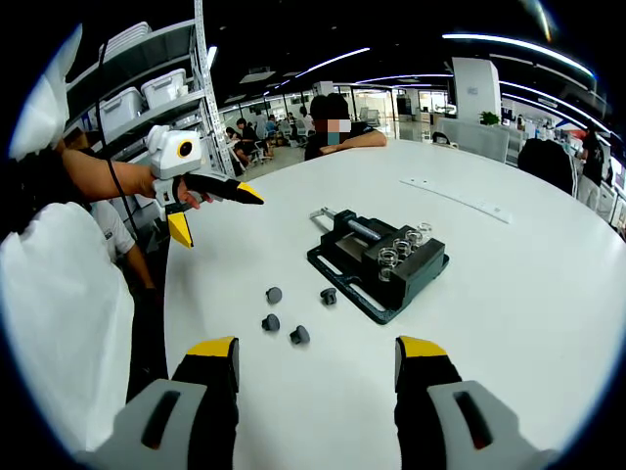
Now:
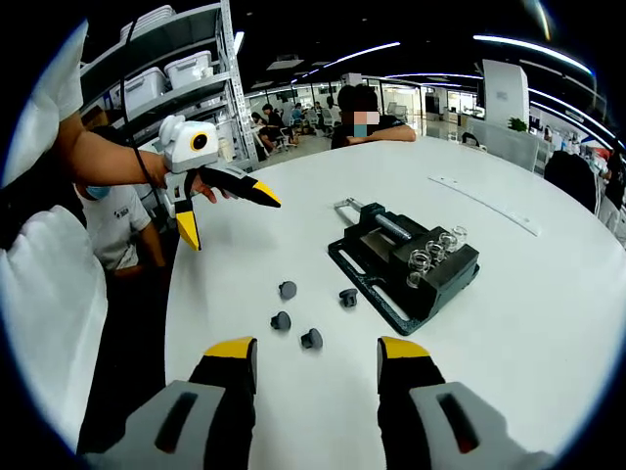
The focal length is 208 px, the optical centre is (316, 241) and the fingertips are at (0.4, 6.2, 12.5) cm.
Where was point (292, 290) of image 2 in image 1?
[278, 294]
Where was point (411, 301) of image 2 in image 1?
[384, 293]
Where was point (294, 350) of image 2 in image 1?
[285, 346]
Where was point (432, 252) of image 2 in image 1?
[399, 248]
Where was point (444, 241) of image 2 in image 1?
[410, 237]
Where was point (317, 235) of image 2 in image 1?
[296, 244]
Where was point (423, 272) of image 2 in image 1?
[392, 267]
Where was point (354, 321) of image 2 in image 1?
[336, 316]
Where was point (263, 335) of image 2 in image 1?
[255, 336]
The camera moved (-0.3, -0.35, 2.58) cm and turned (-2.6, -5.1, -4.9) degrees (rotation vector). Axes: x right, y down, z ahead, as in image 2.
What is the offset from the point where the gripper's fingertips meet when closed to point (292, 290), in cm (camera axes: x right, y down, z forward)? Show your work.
Match in image 1: (278, 294)
Lens distortion: small
Corrected for the turn = (278, 294) rotated by (2.6, 5.1, 4.9) degrees = (293, 281)
Parallax in y = 281 - 290 = -9 px, too small to triangulate
Depth: about 21.8 cm
Right of the camera = (x - centre x) * depth / focal length = (292 - 316) * 21.8 / 208 = -2.5 cm
Down from the camera = (y - centre y) * depth / focal length = (290 - 241) * 21.8 / 208 = 5.1 cm
Offset = (right, down, depth) - fingertips = (-2.5, 5.1, 21.8) - (0.4, 6.2, 12.5) = (-2.9, -1.1, 9.3) cm
Between the fingers? no
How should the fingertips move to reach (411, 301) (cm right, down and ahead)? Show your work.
Match in image 1: (384, 293)
Lens distortion: too large to triangulate
Depth: about 17.4 cm
Right of the camera: about 8.9 cm
Down from the camera: about 5.5 cm
Offset = (right, down, depth) - fingertips = (8.9, 5.5, 17.4) - (0.4, 6.2, 12.5) = (8.5, -0.7, 4.9) cm
Between the fingers? no
